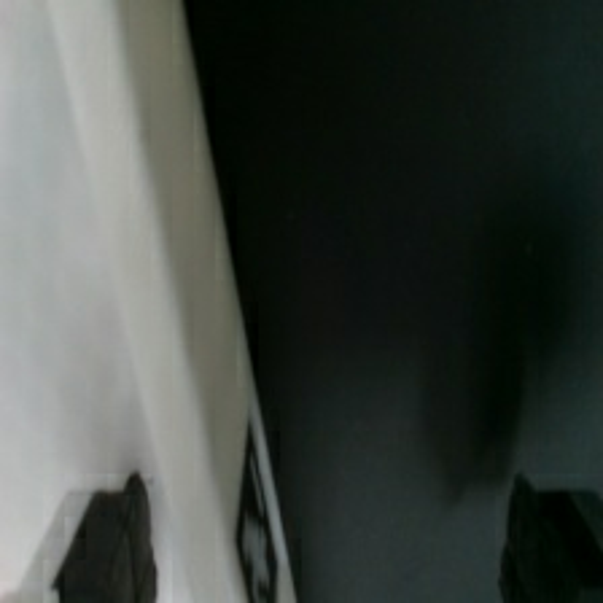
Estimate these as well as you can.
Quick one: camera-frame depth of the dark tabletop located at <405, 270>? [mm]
Estimated at 85 millimetres.
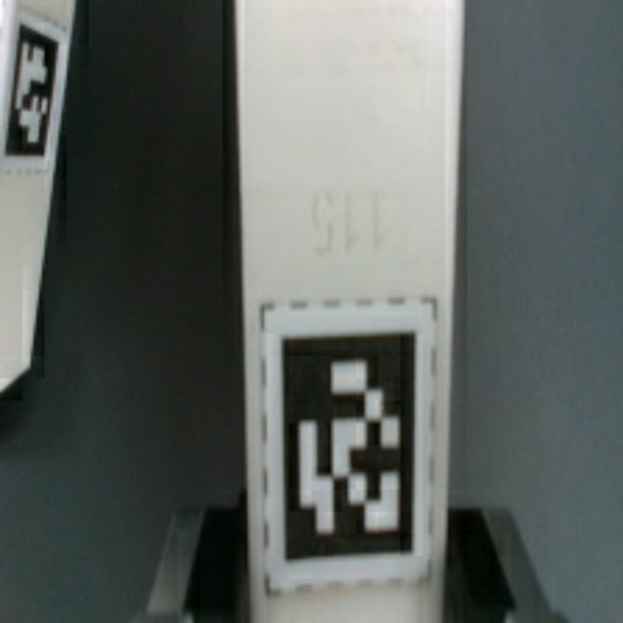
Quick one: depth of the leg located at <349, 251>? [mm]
Estimated at 69 millimetres.
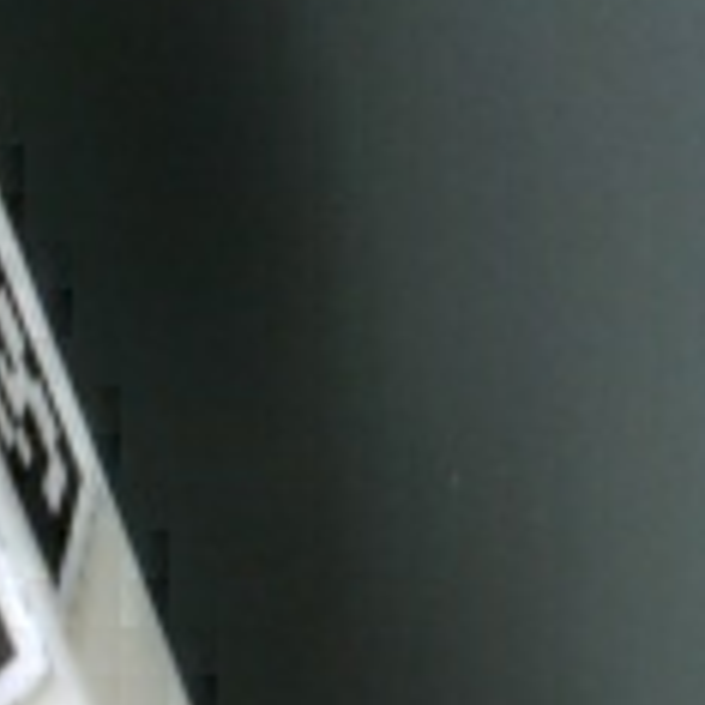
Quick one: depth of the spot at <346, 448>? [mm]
Estimated at 133 millimetres.
